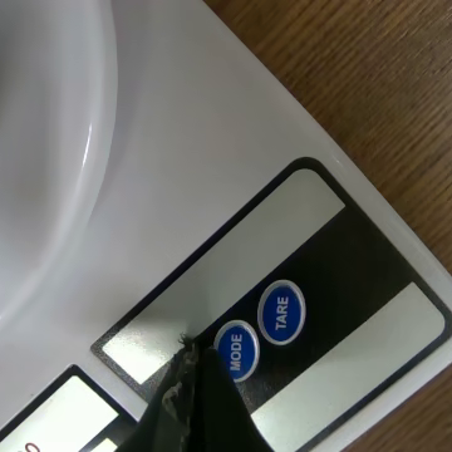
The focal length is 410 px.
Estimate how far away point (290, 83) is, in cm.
10.9
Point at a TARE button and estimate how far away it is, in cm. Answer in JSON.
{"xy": [283, 306], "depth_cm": 9.5}
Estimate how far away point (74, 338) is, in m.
0.10
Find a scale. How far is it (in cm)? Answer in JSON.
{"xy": [244, 220], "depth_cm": 9.2}
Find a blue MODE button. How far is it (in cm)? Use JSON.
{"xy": [235, 340], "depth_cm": 9.6}
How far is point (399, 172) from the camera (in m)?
0.11
